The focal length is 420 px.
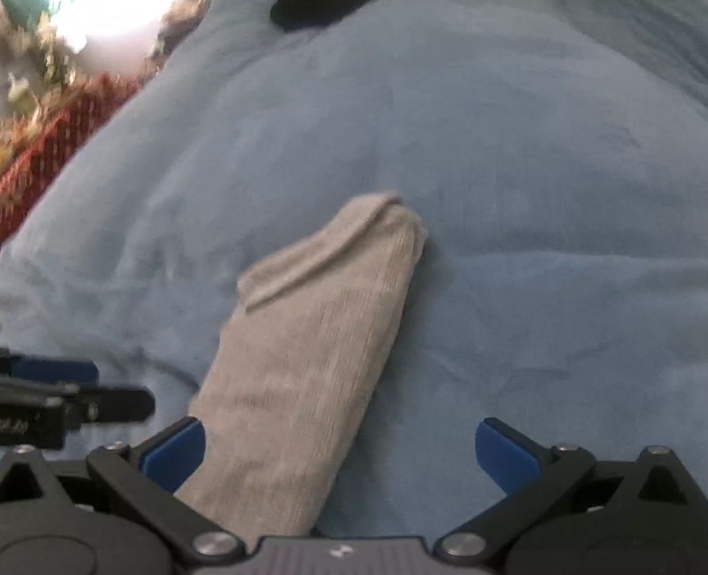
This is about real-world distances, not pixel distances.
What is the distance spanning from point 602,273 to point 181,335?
308 millimetres

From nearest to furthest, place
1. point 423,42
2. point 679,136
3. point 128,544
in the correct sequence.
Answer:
point 128,544
point 679,136
point 423,42

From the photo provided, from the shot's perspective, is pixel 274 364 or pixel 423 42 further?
pixel 423 42

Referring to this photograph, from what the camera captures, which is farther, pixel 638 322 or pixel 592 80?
pixel 592 80

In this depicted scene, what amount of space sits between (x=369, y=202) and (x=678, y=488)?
0.268 m

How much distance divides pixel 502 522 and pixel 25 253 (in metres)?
0.715

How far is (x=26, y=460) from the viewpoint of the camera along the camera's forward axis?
0.214ft

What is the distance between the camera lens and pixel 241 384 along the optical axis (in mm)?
253

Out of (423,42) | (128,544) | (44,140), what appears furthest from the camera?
(44,140)

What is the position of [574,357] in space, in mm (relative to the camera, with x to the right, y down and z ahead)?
(125, 37, 215)

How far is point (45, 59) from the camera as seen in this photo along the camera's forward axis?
207.9 cm

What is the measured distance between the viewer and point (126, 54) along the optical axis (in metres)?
2.188

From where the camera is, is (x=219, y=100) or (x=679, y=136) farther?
(x=219, y=100)

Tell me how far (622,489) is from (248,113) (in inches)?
24.23

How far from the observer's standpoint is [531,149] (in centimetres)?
33.2

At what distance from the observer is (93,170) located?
2.008 ft

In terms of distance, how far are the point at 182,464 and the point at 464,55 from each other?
0.541 meters

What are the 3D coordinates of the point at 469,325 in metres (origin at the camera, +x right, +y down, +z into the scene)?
(0.071, 0.022, 0.253)

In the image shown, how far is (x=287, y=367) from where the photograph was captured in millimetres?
249

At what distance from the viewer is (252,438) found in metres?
0.229

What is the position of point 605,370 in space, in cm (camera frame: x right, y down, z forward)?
(14.3, 4.4, 20.8)

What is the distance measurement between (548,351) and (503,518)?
0.599ft

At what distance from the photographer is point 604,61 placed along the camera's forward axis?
0.402 meters
